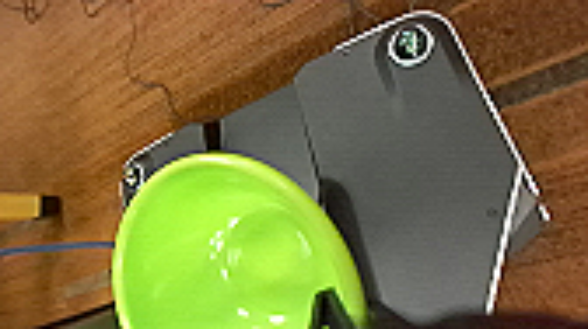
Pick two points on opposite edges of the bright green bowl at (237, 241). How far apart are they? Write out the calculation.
True span ≈ 9.7 cm
Edges: (117, 241), (341, 241)
Span in pixels = 341 − 117 = 224 px
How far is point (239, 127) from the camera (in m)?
0.607
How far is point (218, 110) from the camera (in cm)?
82.9
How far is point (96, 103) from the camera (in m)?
1.022
